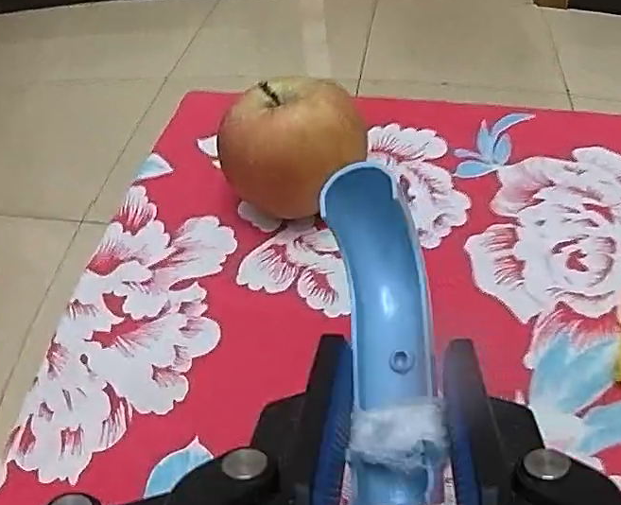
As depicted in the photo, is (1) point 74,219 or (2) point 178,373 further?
(1) point 74,219

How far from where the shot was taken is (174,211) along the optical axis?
298mm

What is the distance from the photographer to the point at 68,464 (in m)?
0.209

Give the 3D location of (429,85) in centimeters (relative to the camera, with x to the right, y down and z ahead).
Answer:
(27.1, -38.7, 128.9)

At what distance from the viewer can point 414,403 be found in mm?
107

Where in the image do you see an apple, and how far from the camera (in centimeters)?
[291, 159], 25.0 centimeters

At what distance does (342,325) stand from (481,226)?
0.086 m

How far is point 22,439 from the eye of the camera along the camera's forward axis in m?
0.215

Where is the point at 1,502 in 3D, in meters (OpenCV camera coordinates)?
(-0.129, 0.102, 0.197)

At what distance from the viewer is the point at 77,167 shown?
120.3 centimetres

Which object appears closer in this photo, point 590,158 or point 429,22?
point 590,158

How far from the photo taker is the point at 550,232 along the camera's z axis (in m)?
0.264

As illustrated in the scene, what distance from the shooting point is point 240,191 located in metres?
0.267

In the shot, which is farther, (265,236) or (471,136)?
(471,136)

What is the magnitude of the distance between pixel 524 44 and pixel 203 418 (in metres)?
1.444

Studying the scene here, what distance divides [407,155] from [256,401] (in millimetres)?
159

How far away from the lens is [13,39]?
1677 millimetres

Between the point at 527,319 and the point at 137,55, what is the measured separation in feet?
4.901
